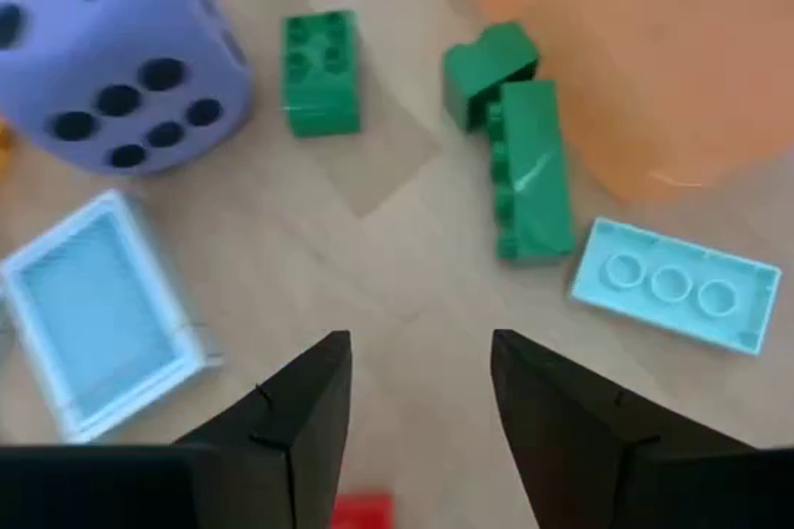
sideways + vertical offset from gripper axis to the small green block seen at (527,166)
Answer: Right by 4.2 centimetres and up by 3.1 centimetres
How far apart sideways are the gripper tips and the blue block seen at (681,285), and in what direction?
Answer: Right by 9.9 centimetres
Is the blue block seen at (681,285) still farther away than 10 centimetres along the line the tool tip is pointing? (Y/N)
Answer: N
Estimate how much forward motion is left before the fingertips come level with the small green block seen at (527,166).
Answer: ~6.9 centimetres
